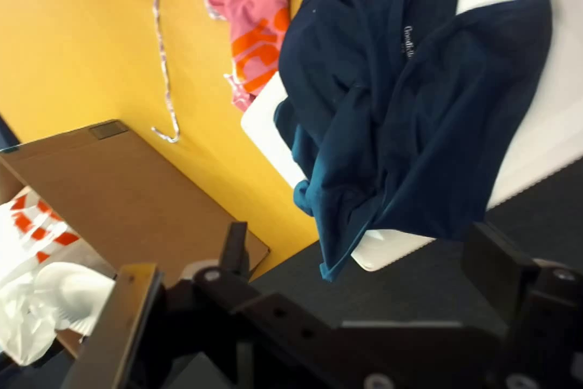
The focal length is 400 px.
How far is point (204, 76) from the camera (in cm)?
72.0
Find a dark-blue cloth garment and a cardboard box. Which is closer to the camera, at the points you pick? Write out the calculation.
Dark-blue cloth garment: at (411, 77), depth ≈ 38.4 cm
Cardboard box: at (144, 216), depth ≈ 72.0 cm
Compare the depths: 38.4 < 72.0
Closer: dark-blue cloth garment
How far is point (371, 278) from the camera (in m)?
1.59
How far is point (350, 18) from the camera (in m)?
0.39
